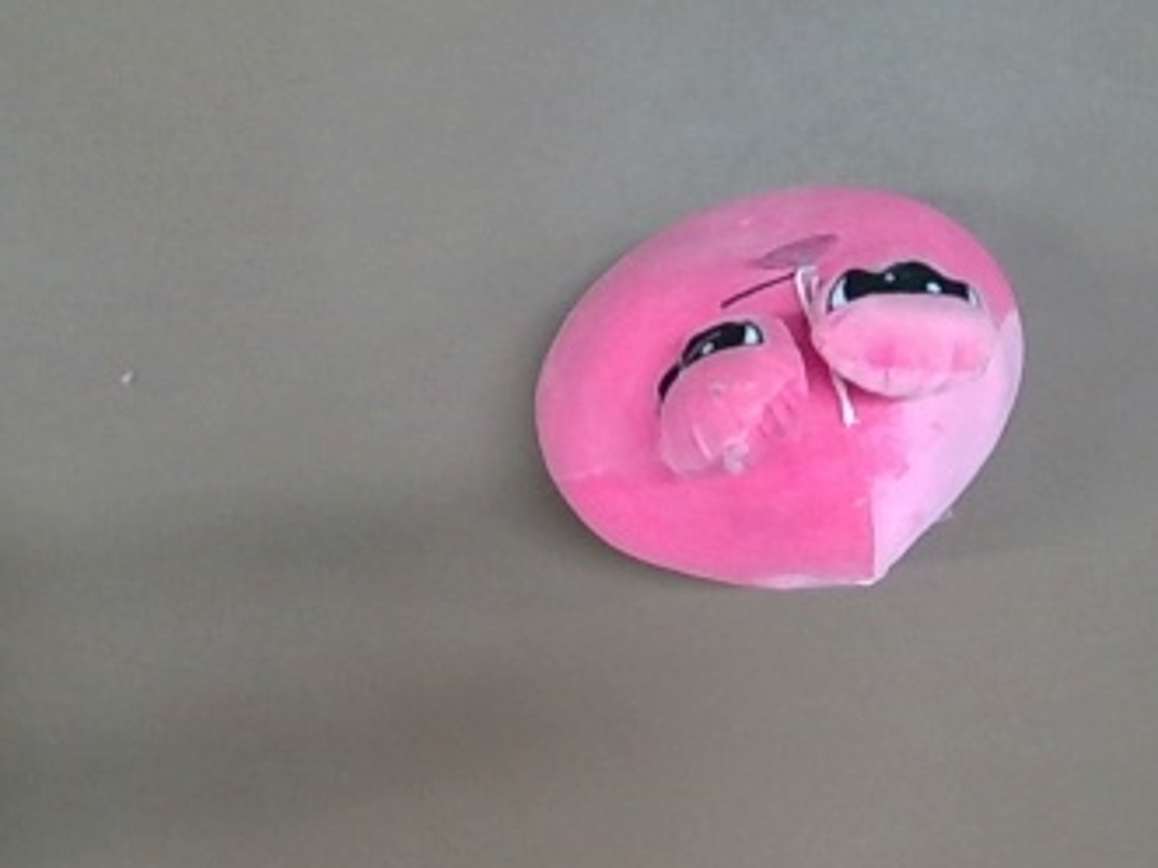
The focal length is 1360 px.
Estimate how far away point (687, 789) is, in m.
0.634
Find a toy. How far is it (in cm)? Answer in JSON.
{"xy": [785, 383], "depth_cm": 40.7}
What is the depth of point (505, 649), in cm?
62.3
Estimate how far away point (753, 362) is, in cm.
40.9
